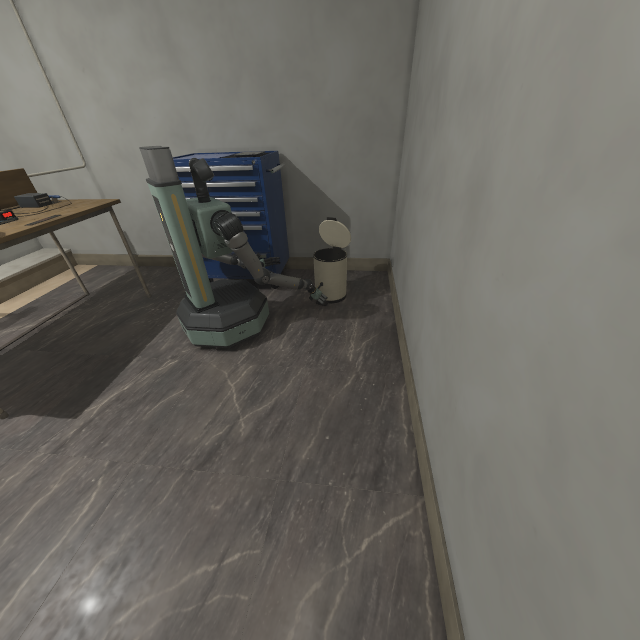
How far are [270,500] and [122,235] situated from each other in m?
2.03

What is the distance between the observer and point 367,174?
2.15 meters

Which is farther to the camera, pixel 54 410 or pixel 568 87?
pixel 54 410

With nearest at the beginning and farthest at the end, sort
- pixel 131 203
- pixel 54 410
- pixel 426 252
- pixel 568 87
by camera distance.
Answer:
pixel 568 87 < pixel 426 252 < pixel 54 410 < pixel 131 203

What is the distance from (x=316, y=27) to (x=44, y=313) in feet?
9.09

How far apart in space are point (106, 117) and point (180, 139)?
0.57 m

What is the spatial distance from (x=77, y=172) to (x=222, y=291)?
1.89 meters

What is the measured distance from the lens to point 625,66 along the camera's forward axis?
319 mm

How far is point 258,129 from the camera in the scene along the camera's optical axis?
2.07 metres

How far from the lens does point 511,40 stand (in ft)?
1.88

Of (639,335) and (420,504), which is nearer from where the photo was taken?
(639,335)

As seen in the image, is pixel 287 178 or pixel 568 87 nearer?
pixel 568 87

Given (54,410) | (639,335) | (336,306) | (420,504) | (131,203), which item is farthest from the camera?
(131,203)

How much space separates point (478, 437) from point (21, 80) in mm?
3567

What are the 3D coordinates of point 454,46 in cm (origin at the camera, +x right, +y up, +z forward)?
(44.8, 91.2, 93.9)

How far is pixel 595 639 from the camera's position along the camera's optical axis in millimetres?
326

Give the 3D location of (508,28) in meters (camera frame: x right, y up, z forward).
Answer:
(0.392, 0.607, 0.586)

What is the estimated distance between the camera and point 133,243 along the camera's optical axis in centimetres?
273.8

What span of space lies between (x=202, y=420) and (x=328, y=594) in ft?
2.75

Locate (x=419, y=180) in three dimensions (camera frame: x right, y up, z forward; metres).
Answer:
(0.496, 0.695, 1.403)

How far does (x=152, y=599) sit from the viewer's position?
32.72 inches

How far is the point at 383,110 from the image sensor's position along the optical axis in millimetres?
1914

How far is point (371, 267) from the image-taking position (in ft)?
8.41
